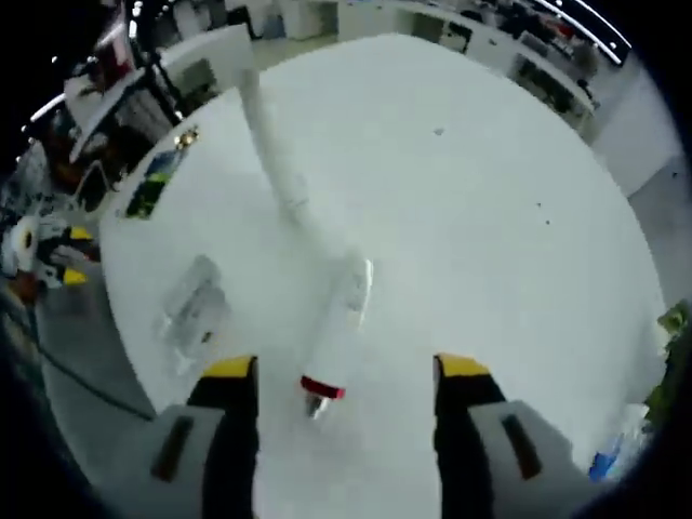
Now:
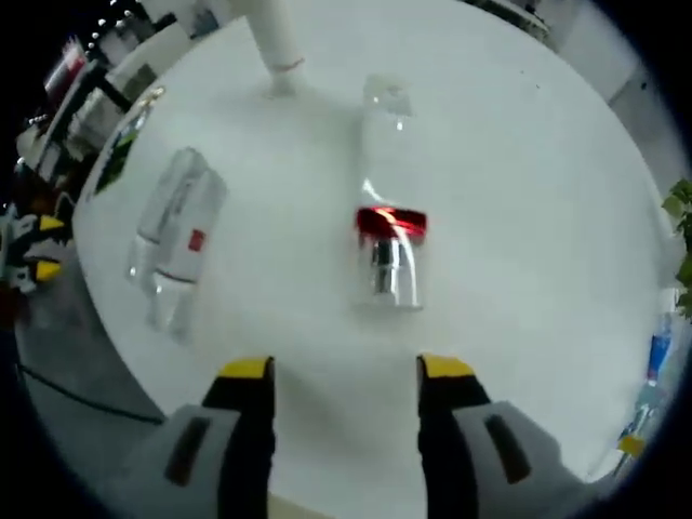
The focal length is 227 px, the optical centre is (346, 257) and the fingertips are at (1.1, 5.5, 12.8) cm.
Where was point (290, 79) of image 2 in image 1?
[296, 212]
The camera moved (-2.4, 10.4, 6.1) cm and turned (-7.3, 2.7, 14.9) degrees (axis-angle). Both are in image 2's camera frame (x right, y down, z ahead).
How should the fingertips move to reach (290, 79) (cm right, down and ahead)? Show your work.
Same point in image 1: (296, 212)
Lens distortion: too large to triangulate
Depth by eye ≈ 15.6 cm
Right of the camera ≈ -5.2 cm
Down from the camera ≈ -16.4 cm
Offset = (right, down, depth) - fingertips = (-5.2, -16.4, 15.6) - (1.1, 5.5, 12.8) = (-6.3, -21.9, 2.8) cm
Between the fingers? no
